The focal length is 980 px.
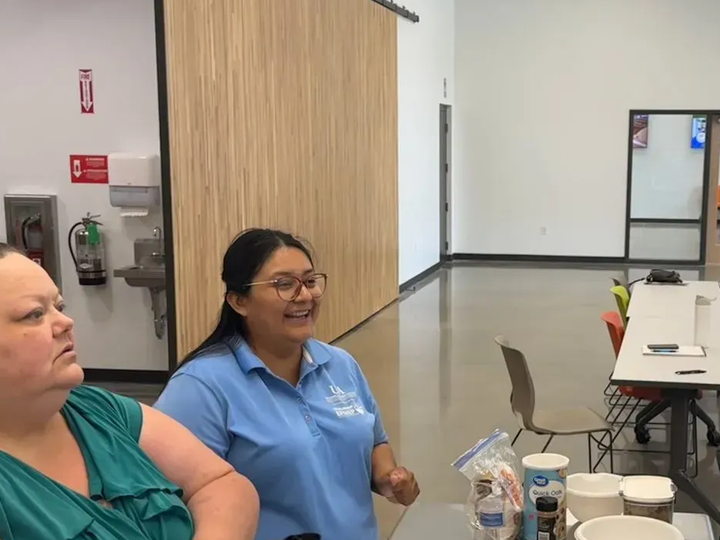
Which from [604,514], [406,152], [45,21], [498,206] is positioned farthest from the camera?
[498,206]

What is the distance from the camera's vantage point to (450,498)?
4.66 m

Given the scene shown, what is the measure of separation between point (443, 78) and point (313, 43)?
17.6 ft

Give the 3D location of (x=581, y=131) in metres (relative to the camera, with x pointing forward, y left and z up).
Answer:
(13.10, -2.99, 1.87)

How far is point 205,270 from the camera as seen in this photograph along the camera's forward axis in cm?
605

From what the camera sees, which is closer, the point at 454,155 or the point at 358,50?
the point at 358,50

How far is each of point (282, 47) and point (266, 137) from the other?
2.44ft

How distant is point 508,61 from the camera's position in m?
13.2

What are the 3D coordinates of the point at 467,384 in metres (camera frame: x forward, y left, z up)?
(6.96, -0.77, -0.82)

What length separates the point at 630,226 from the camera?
523 inches

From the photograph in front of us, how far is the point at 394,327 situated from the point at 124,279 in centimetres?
305

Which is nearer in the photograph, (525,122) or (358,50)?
(358,50)

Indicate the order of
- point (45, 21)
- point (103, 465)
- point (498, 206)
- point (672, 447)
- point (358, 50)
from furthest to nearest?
point (498, 206) > point (358, 50) > point (45, 21) > point (672, 447) > point (103, 465)

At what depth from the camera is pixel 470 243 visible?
45.3 ft

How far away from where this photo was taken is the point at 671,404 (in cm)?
414

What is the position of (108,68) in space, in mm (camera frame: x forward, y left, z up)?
(6785, 1594, 1287)

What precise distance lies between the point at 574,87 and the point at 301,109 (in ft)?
21.0

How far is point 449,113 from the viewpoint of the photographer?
13.5m

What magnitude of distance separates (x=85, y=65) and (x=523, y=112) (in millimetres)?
7631

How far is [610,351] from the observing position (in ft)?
25.6

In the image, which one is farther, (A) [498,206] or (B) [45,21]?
(A) [498,206]

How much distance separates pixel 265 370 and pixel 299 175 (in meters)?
5.66

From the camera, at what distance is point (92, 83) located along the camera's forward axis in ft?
22.4
